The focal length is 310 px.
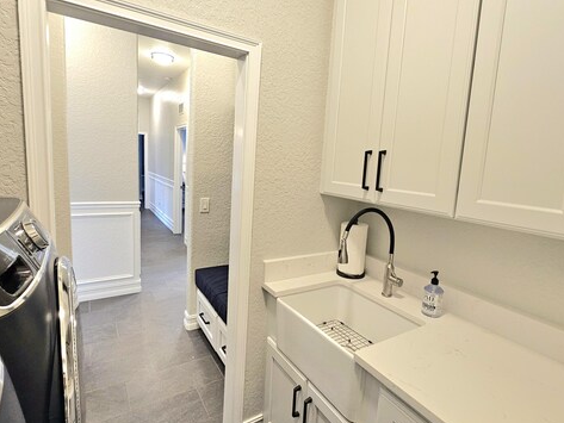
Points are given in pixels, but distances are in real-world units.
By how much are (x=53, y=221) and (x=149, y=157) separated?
292 inches

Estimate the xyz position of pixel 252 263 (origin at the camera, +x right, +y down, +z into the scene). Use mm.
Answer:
(-139, 257, 1555)

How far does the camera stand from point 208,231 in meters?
2.76

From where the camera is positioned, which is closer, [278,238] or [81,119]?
[278,238]

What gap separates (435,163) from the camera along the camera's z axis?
112 centimetres

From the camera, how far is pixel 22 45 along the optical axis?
0.99 meters

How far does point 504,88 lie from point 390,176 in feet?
1.62

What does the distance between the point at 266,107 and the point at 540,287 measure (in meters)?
1.33

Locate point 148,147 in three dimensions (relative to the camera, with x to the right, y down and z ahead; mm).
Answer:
(-3253, -1593, 7946)

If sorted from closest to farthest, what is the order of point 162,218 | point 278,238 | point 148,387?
point 278,238 → point 148,387 → point 162,218

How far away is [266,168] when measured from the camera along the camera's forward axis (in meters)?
1.51

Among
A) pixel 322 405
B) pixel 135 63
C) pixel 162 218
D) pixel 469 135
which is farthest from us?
pixel 162 218

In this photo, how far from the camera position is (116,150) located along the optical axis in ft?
10.6

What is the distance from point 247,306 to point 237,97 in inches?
39.7

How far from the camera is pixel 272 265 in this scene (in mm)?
1603

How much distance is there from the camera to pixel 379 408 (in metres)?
0.95

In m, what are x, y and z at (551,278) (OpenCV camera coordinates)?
(0.98, 0.24, 1.07)

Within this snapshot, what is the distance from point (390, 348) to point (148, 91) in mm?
7437

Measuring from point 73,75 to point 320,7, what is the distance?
2512 mm

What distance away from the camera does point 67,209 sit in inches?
84.9

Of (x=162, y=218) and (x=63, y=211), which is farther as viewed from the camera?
(x=162, y=218)

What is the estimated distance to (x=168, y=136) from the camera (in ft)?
20.6

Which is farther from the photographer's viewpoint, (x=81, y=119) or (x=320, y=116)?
(x=81, y=119)
